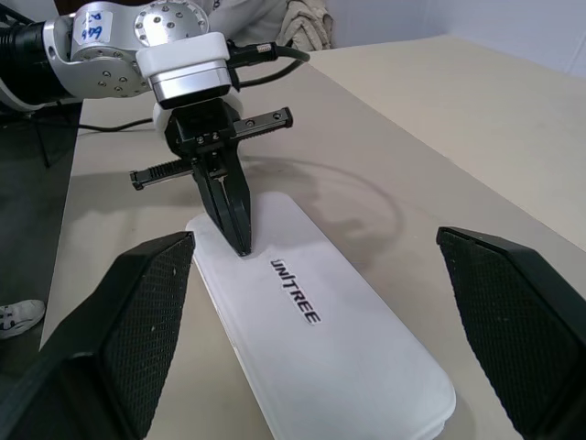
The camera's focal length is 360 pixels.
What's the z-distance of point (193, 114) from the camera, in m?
0.246 m

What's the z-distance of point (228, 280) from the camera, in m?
0.244 m

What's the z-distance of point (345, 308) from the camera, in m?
0.221 m

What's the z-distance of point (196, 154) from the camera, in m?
0.249 m

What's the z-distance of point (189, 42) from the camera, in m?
0.195 m

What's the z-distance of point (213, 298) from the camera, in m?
0.238 m

